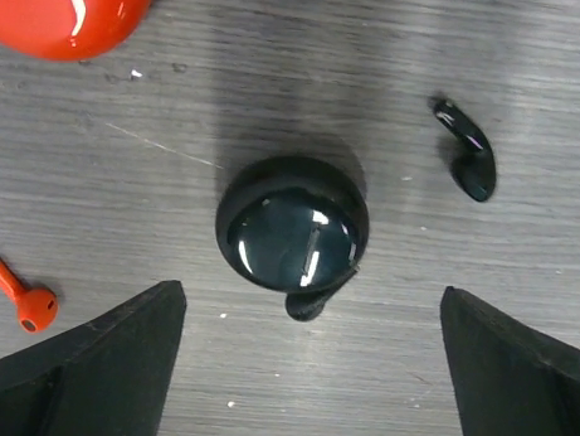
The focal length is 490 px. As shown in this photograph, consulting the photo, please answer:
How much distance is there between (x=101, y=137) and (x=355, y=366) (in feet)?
0.464

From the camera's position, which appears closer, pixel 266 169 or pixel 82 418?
pixel 82 418

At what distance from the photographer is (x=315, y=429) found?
0.833ft

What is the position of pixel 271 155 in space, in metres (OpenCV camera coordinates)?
(-0.006, -0.019, 0.156)

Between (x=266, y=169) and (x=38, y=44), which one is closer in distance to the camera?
(x=38, y=44)

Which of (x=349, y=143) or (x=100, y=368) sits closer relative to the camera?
(x=100, y=368)

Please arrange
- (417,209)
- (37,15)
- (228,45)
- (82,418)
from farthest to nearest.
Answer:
(417,209), (228,45), (37,15), (82,418)

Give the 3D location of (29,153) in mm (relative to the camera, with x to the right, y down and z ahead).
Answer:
(-82, -20, 160)

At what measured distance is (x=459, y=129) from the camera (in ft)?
0.464

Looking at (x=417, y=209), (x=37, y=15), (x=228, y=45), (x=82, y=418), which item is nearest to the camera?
(x=82, y=418)

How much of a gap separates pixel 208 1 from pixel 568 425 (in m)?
0.122

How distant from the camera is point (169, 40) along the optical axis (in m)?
0.136

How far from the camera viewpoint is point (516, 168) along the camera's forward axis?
0.154m

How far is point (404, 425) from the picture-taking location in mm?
248

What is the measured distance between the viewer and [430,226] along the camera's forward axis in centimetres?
16.9

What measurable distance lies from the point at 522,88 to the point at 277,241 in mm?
84

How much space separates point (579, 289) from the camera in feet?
0.605

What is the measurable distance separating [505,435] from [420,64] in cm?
9.5

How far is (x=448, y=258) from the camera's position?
178 mm

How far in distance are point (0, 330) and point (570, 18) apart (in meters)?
0.239

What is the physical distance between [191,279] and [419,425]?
0.145m

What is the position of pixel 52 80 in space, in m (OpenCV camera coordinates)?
(-0.067, -0.039, 0.145)

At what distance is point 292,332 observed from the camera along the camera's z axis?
0.680 feet
